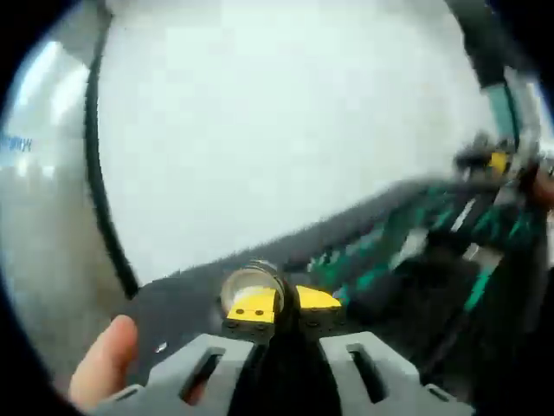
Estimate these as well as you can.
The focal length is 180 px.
Distance of the spot at pixel (139, 200) from the lens? 47 centimetres.
Which is the more faraway one, the spot at pixel (210, 70) or the spot at pixel (190, 301)? The spot at pixel (210, 70).
What is the Euclidean distance between the spot at pixel (303, 94) and the spot at pixel (210, 189)? 45 centimetres.
please estimate depth for the spot at pixel (303, 94) 55 centimetres.
